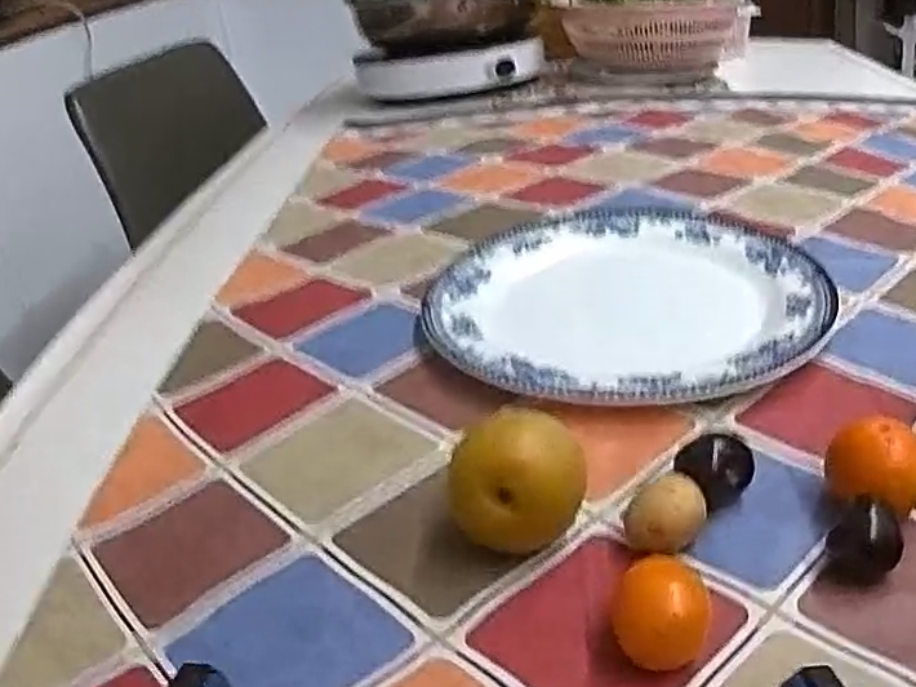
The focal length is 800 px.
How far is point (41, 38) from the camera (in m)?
1.07
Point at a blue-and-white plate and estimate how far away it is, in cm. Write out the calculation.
Location: (603, 305)
Opposite edges: (423, 307), (837, 307)
Span in the image = 837 − 423 = 414 px
Physical span ≈ 21.7 cm
Distance = focal length × physical span / span in the image = 800 × 21.7 / 414 = 41.9 cm
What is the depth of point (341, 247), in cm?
54.1
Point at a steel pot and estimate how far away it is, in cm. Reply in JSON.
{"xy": [445, 13], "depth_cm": 83.5}
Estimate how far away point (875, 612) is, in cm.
24.0
